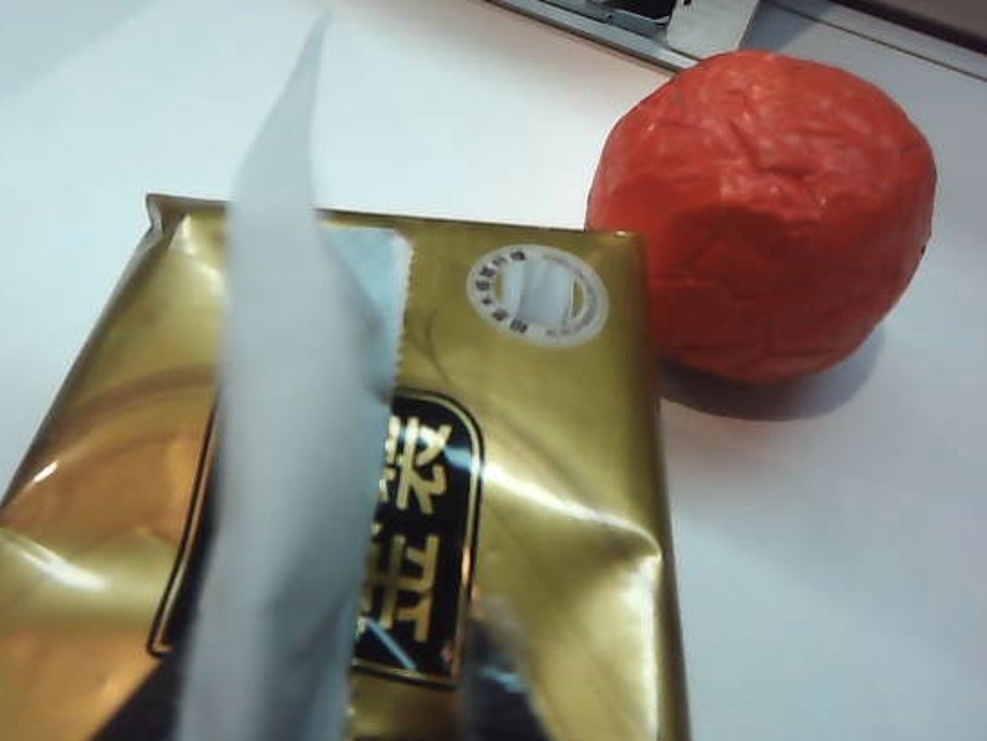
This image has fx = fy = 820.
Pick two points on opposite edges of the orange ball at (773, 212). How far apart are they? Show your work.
True size ≈ 7.0 cm
Edges: (690, 69), (852, 349)
Apparent size = √((852 − 690)² + (349 − 69)²) = 323 px
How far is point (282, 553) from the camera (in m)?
0.088
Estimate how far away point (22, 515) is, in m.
0.116
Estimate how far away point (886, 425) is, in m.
0.201
